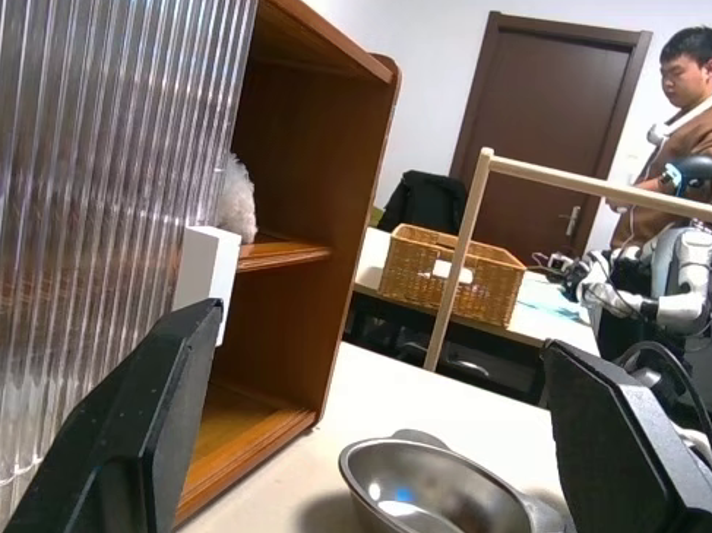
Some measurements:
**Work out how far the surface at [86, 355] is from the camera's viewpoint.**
Looks like 24.2 cm.

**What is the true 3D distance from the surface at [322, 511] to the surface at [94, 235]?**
28.1 cm or so.

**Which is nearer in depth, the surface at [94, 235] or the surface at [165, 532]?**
The surface at [165, 532] is closest.

